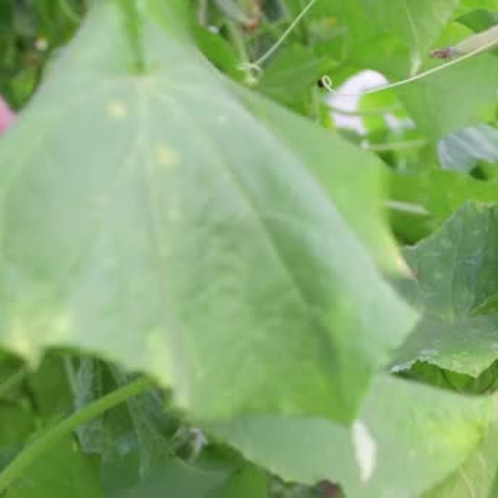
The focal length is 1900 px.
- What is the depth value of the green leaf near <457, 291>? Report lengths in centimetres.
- 94.7 centimeters
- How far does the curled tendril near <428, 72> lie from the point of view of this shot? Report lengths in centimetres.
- 95.0 centimeters
